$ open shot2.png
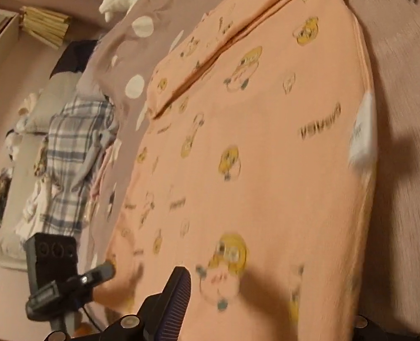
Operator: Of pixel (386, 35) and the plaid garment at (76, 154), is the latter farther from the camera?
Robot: yep
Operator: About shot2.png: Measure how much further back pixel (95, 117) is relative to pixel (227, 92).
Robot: Close to 85.5 cm.
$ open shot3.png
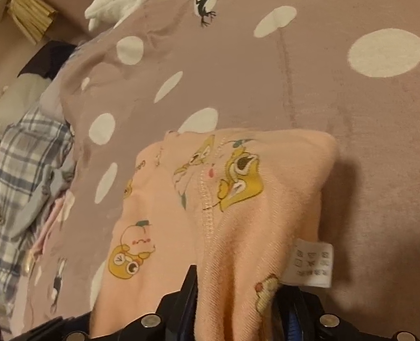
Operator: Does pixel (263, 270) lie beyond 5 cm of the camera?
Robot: yep
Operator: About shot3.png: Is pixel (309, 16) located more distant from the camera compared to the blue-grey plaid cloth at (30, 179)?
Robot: nope
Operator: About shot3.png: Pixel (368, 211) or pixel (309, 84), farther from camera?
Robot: It's pixel (309, 84).
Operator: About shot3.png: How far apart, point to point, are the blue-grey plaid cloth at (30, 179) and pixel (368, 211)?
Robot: The distance is about 94.6 cm.
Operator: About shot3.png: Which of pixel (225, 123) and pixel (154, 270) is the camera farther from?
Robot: Pixel (225, 123) is further away.
